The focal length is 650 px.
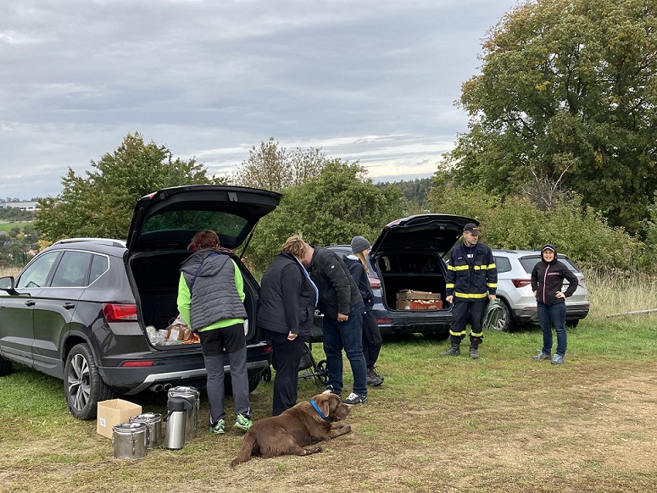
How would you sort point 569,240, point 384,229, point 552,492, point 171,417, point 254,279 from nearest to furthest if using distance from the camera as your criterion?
point 552,492 → point 171,417 → point 254,279 → point 384,229 → point 569,240

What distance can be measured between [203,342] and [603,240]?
13304 mm

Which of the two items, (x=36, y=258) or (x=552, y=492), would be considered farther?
(x=36, y=258)

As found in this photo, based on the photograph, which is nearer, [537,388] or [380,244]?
[537,388]

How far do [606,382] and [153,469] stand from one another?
514cm

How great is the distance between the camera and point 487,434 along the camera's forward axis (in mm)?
5230

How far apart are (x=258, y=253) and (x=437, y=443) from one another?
1427cm

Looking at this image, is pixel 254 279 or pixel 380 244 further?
pixel 380 244

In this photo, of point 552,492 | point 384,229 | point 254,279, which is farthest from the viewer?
point 384,229

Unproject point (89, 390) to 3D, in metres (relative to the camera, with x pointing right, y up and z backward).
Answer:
(-2.07, -1.24, -5.62)

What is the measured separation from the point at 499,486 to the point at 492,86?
2834 centimetres

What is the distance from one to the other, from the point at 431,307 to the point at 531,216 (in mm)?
7902

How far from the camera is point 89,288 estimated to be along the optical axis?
229 inches

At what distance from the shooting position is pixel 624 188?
96.8ft

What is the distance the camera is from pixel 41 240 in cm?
2673

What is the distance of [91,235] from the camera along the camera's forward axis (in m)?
21.6

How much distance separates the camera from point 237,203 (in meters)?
5.90

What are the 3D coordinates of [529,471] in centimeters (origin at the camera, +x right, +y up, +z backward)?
(135, -151, -437)

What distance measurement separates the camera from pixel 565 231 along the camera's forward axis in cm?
1579

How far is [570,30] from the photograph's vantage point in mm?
27391

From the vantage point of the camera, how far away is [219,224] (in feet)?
20.4

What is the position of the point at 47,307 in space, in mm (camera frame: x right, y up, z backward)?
(-2713, -592, -6273)

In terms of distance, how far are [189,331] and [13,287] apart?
2.37 metres
